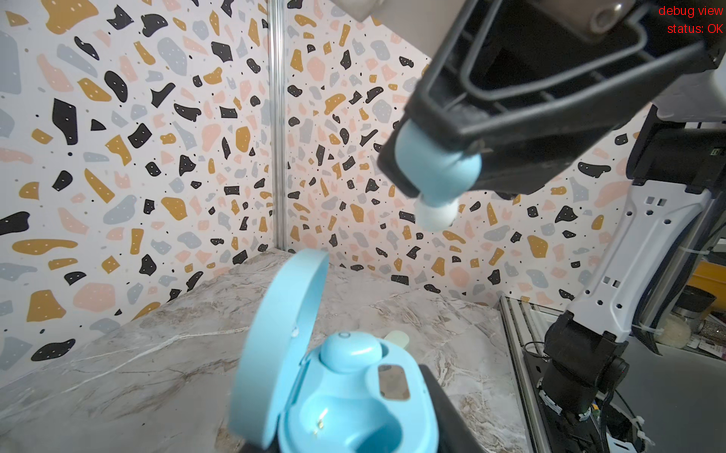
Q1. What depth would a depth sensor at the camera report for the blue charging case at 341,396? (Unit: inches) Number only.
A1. 2.8

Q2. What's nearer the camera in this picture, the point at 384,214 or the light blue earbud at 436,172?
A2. light blue earbud at 436,172

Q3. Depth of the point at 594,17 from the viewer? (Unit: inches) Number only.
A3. 2.9

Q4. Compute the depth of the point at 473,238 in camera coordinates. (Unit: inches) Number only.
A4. 28.0

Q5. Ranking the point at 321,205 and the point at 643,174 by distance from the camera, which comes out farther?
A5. point at 321,205

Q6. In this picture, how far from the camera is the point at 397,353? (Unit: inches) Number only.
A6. 3.4

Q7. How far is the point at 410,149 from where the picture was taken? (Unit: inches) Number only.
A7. 2.4

